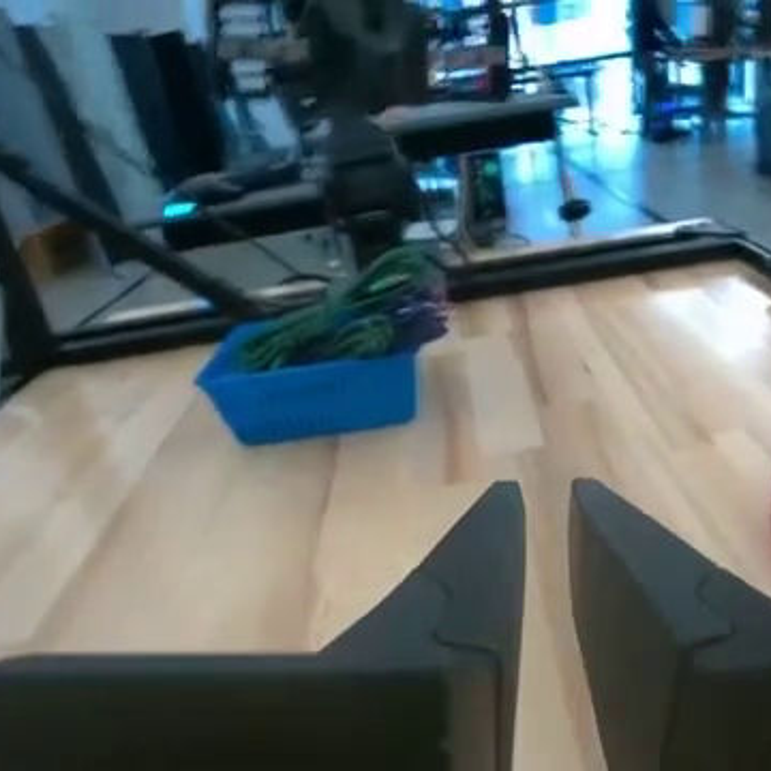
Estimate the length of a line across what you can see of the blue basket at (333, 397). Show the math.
True size ~ 14.2 cm
Edge pixels: (198, 384), (416, 384)
Size in the image = 416 - 198 = 218 px
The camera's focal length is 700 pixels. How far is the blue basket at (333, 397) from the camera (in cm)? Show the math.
Depth = focal length * true size / size in the image = 700 * 14.2 / 218 = 45.6 cm
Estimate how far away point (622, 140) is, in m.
5.269
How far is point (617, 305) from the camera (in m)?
0.642
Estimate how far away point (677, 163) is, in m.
5.243
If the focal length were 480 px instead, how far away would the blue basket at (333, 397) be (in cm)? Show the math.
Depth = focal length * true size / size in the image = 480 * 14.2 / 218 = 31.3 cm
